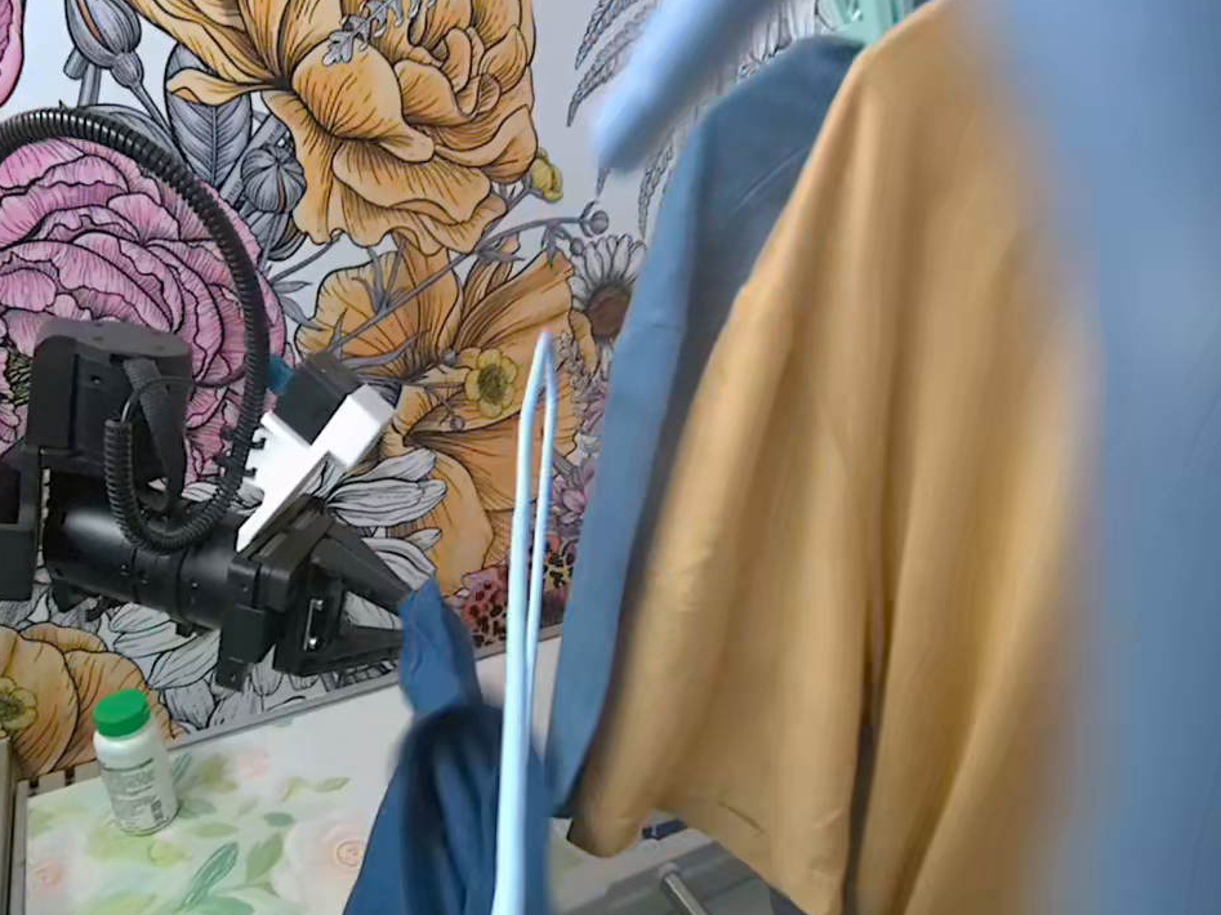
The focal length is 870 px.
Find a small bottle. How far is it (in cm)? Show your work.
Position in the image: (133, 758)
Edge pixels: (115, 693), (155, 831)
Span in pixels = √((155 − 115)² + (831 − 693)²) = 144 px
Physical span ≈ 11.3 cm
Depth = focal length × physical span / span in pixels = 870 × 11.3 / 144 = 68.3 cm
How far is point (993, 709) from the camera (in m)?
0.274
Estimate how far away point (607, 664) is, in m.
0.293
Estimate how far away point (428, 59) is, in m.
0.722
